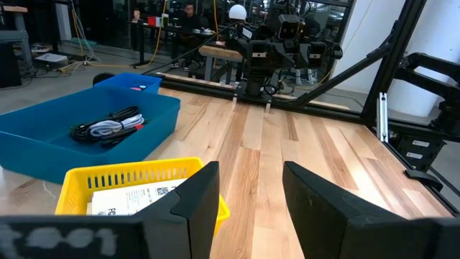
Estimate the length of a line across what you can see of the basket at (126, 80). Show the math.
Real span: about 12.9 cm
Edge pixels: (106, 79), (159, 84)
Apparent span = sqrt((159 - 106)^2 + (84 - 79)^2) = 53 px
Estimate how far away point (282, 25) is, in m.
0.52
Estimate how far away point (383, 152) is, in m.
0.55
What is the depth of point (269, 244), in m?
0.27
